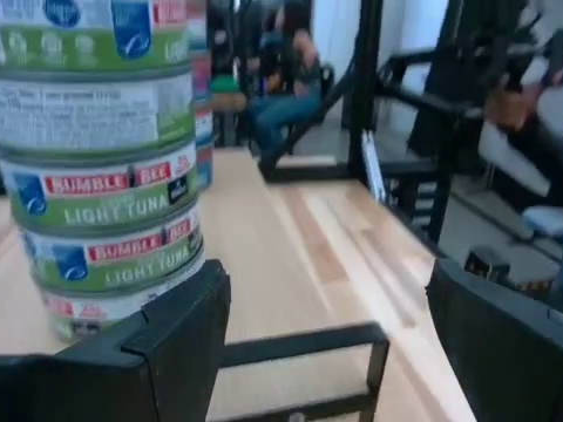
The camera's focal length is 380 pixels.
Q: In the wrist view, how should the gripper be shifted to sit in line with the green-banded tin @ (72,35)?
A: 8.9 centimeters left; 7.0 centimeters up.
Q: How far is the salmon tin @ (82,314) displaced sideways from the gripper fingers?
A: 11.1 centimeters left.
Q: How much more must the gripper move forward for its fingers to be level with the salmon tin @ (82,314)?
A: 5.6 centimeters.
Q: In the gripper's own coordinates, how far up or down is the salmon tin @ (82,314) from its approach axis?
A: 5.1 centimeters down.
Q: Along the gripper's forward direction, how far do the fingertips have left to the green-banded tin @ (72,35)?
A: 5.0 centimeters.
